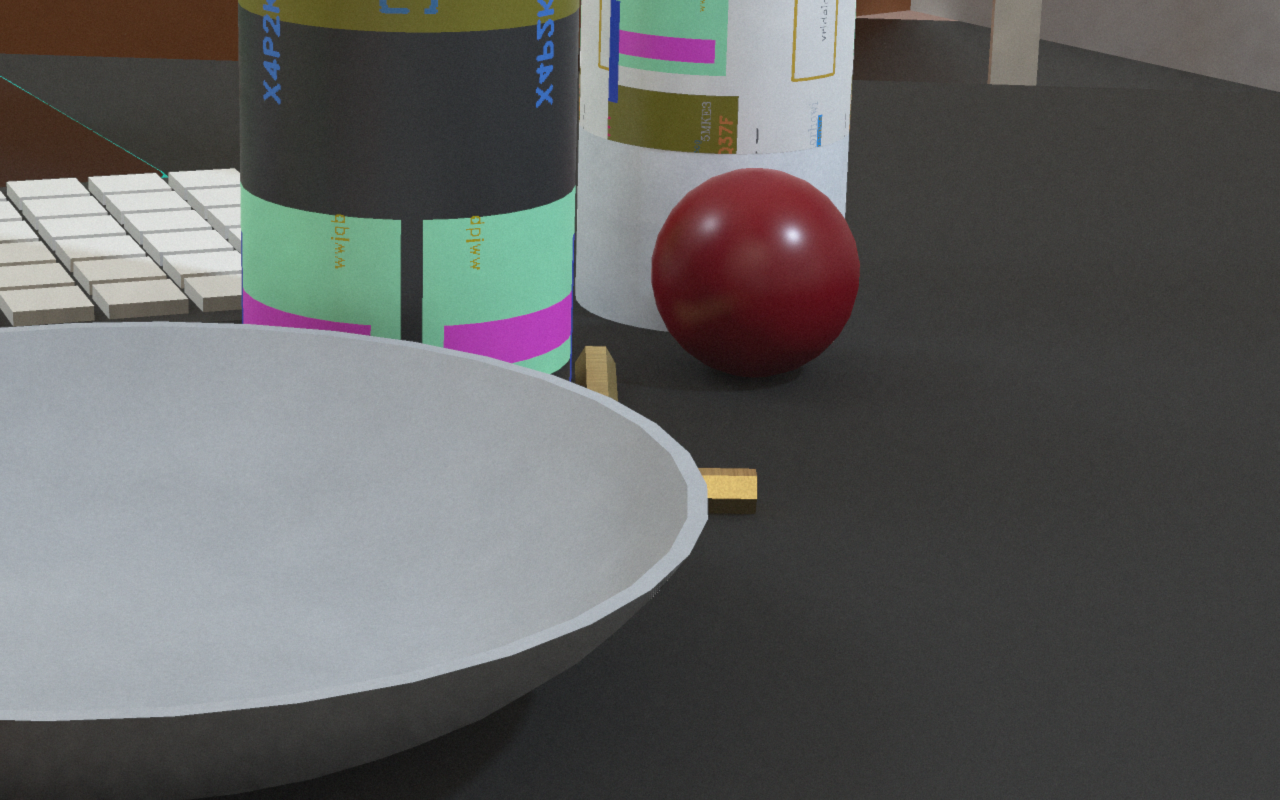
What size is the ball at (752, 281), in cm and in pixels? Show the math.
Real span ≈ 4.2 cm
Opposite edges: (725, 372), (785, 172)
Apparent span = √((785 - 725)² + (372 - 172)²) = 209 px
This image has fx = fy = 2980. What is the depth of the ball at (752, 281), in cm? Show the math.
Depth = focal length · real span / apparent span = 2980 · 4.2 / 209 = 59.9 cm
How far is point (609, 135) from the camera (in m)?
0.64
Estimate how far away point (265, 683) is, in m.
0.44
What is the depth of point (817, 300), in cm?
59.4
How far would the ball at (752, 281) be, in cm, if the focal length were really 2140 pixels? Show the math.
Depth = focal length · real span / apparent span = 2140 · 4.2 / 209 = 43.0 cm
